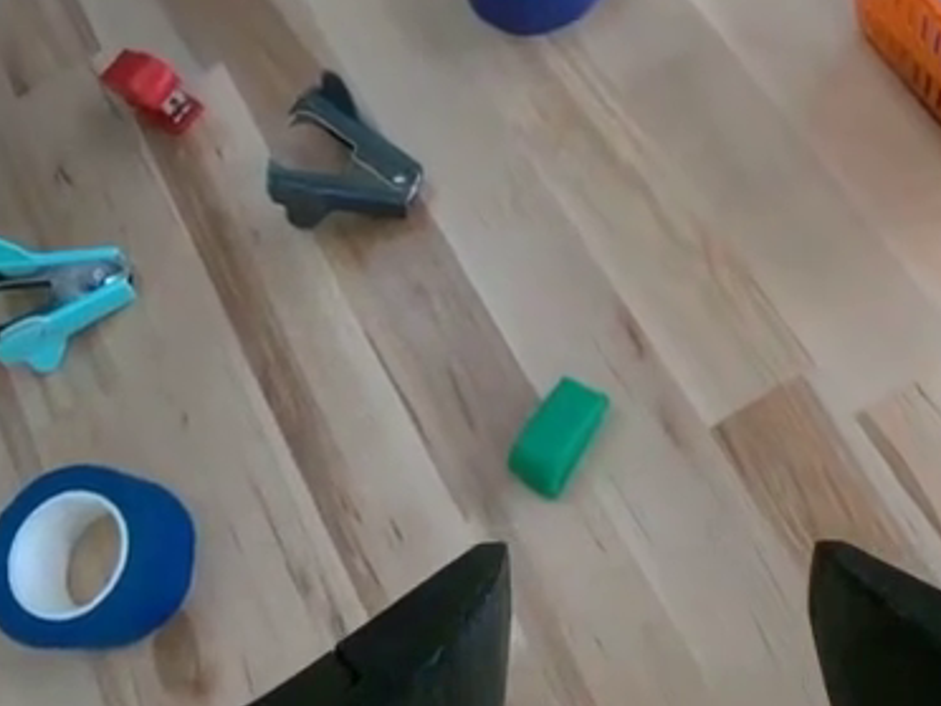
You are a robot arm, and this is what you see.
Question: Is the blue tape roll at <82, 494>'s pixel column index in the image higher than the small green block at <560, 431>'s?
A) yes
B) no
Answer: B) no

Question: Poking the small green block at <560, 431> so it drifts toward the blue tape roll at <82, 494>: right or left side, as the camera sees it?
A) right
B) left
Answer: A) right

